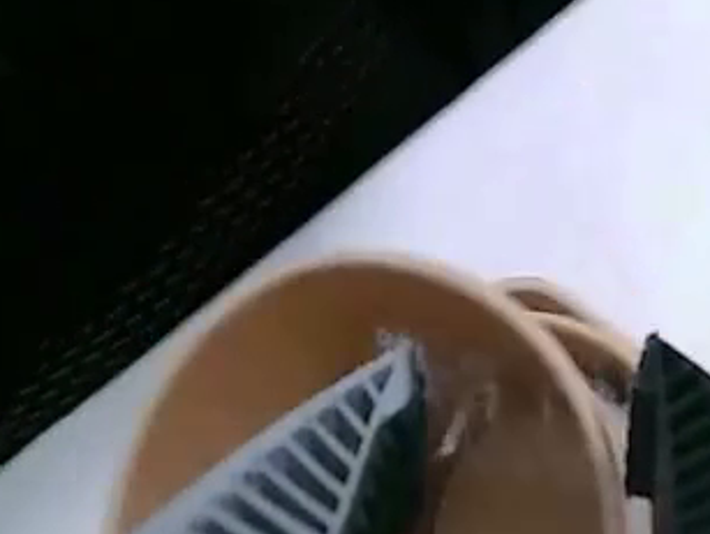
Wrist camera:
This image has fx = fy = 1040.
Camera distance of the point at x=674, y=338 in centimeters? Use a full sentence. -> Seen from the camera, the point at x=674, y=338 lies at a depth of 34.9 centimetres.
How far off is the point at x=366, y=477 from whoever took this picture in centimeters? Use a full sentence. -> The point at x=366, y=477 appears at a camera distance of 10.8 centimetres.
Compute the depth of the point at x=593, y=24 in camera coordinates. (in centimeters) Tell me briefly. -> The point at x=593, y=24 sits 41.8 centimetres from the camera.
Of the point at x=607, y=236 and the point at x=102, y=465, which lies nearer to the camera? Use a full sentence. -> For the point at x=607, y=236 versus the point at x=102, y=465, closer to the camera is the point at x=607, y=236.
